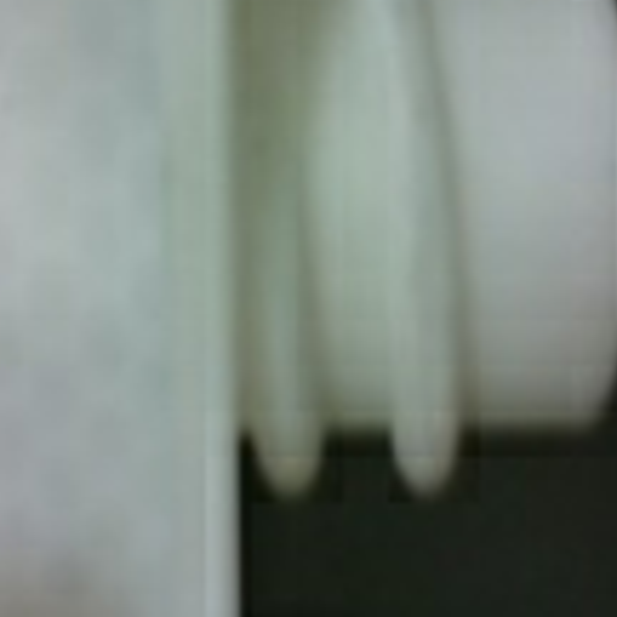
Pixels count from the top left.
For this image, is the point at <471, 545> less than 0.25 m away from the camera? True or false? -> true
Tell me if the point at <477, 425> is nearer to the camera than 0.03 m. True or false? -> false
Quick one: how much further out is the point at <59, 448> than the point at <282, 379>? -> 0.045 m
